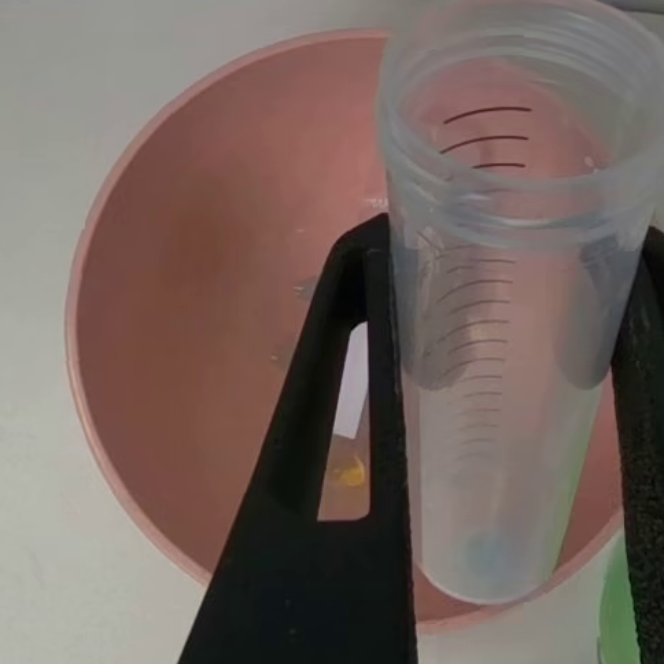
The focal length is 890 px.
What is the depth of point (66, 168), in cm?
29.3
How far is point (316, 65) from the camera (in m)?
0.23
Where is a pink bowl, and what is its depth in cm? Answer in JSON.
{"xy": [244, 179], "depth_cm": 25.4}
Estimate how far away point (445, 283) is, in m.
0.10
